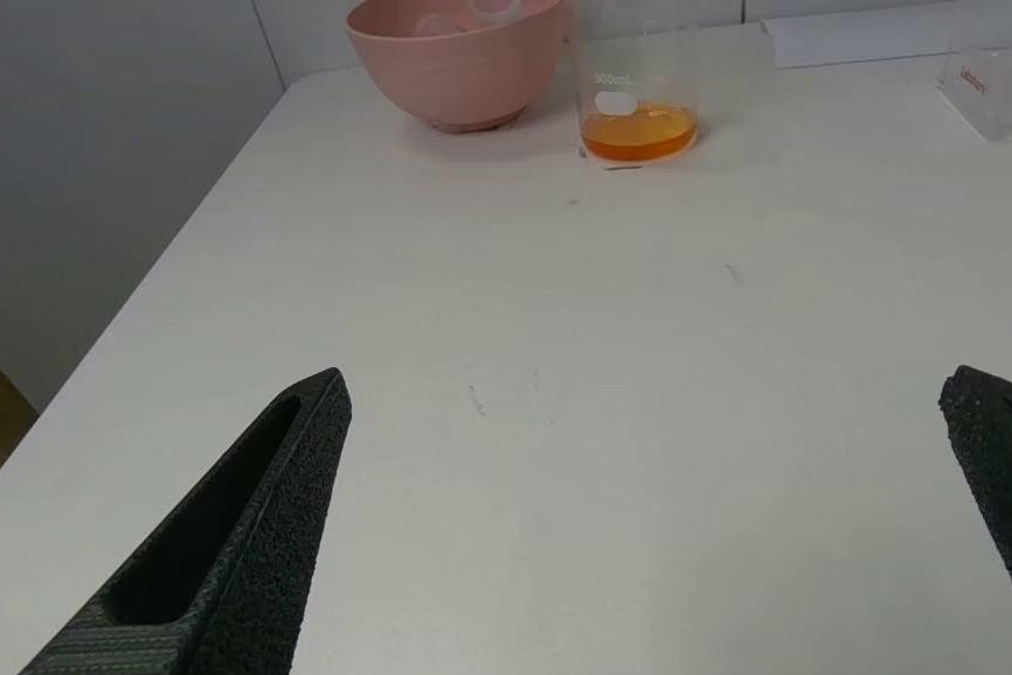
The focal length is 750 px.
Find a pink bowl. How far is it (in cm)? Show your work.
Location: (466, 77)
Edge pixels: (365, 66), (556, 66)
Size in the image = 556 − 365 = 191 px
Physical size ≈ 12.2 cm
Distance = focal length × physical size / size in the image = 750 × 12.2 / 191 = 47.9 cm
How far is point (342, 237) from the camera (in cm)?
42.5
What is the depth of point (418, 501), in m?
0.281
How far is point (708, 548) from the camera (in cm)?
25.3
